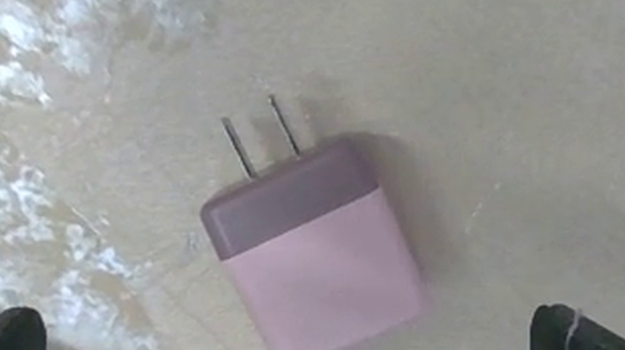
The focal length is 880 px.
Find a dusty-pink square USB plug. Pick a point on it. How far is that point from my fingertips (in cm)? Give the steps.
Where the fingertips would meet: at (286, 321), depth ≈ 15.0 cm
Dusty-pink square USB plug: at (306, 231), depth ≈ 20.6 cm
Forward = object depth − fingertip depth = 20.6 − 15.0 = 5.6 cm
Right of the fingertips ≈ 0.4 cm
Down from the fingertips ≈ -1.5 cm
Straight-line distance = √(forward² + right² + down²) = √(5.6² + 0.4² + (-1.5)²) = 5.8 cm
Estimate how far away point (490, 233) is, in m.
0.225
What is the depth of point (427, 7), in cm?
21.7
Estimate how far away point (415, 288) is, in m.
0.208
